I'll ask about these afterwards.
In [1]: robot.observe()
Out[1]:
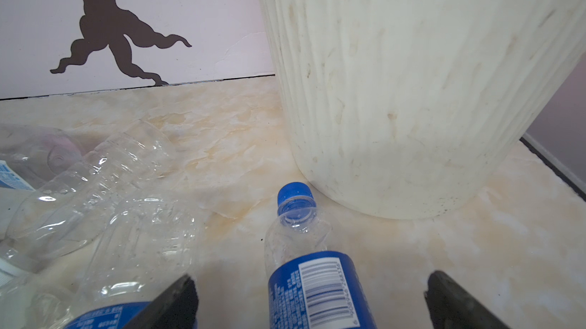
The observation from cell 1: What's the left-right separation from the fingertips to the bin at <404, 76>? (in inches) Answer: right 1.8
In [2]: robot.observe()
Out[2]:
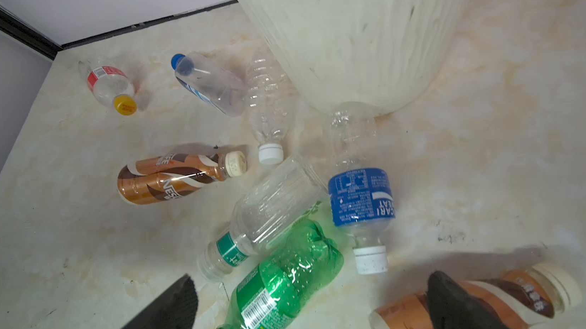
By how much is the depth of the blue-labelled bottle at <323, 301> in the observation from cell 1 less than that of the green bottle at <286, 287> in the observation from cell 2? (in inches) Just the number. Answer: 4.1
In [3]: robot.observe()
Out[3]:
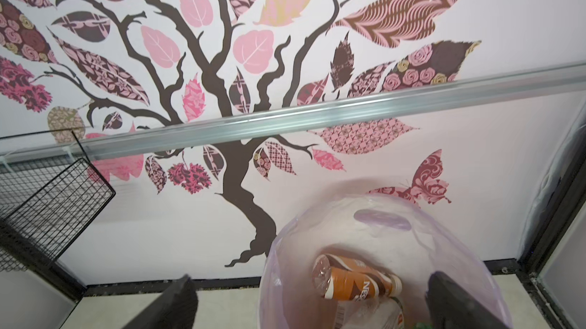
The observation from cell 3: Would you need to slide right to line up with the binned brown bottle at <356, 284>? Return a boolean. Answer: true
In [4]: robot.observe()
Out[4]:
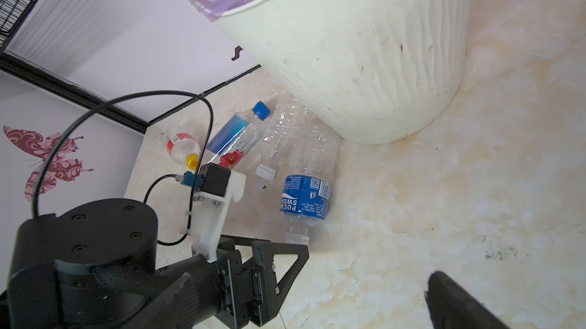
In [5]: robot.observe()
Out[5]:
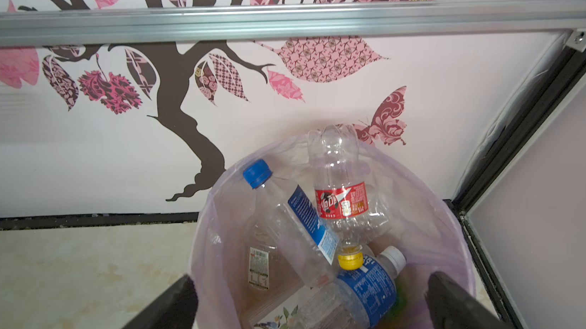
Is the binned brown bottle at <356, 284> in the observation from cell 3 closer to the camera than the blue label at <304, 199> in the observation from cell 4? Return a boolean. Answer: false
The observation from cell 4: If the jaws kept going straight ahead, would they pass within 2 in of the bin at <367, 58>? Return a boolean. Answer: false
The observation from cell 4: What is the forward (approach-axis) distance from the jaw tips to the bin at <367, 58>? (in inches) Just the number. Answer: 5.7
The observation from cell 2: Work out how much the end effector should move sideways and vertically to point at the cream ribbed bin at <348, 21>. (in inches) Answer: right 1.0 / up 3.5
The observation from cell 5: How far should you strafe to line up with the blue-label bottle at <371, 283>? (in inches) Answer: right 2.7
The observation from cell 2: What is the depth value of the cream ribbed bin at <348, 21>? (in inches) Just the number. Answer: 6.8
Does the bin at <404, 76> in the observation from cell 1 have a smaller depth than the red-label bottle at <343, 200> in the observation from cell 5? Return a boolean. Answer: true
